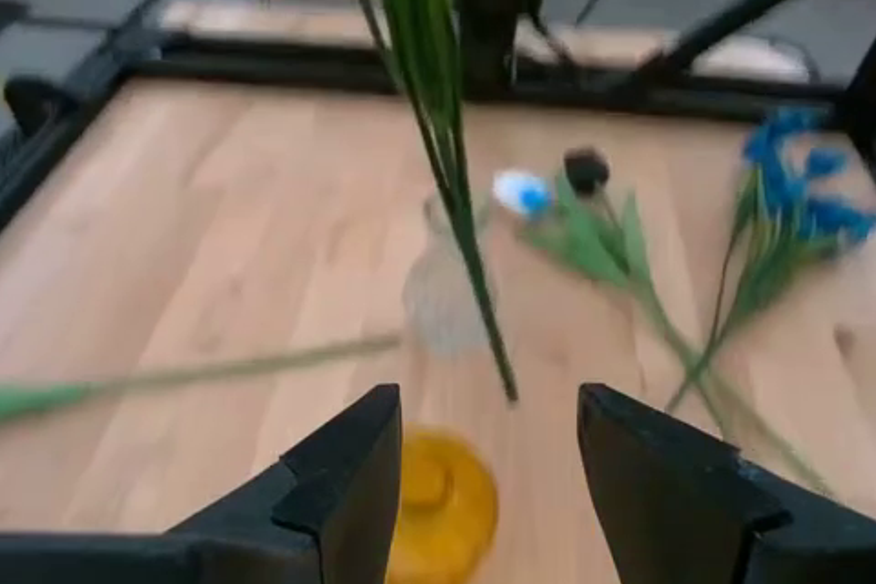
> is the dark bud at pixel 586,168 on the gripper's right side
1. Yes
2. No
1. Yes
